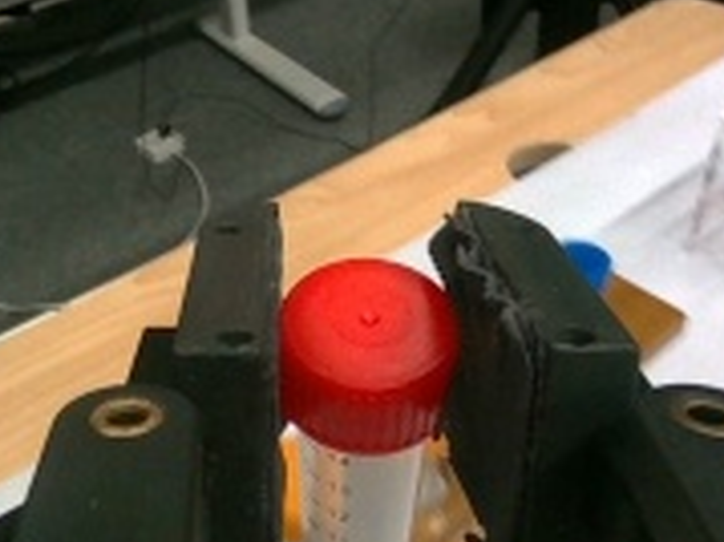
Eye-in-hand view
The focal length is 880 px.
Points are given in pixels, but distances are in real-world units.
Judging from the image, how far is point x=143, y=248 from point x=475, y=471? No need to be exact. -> about 1.3 m
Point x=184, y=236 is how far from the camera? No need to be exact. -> about 1.4 m
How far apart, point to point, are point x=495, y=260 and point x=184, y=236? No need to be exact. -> about 1.4 m
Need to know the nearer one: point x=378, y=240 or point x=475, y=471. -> point x=475, y=471
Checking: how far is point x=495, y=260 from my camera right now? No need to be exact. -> about 0.1 m
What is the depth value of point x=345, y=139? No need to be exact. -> about 1.6 m
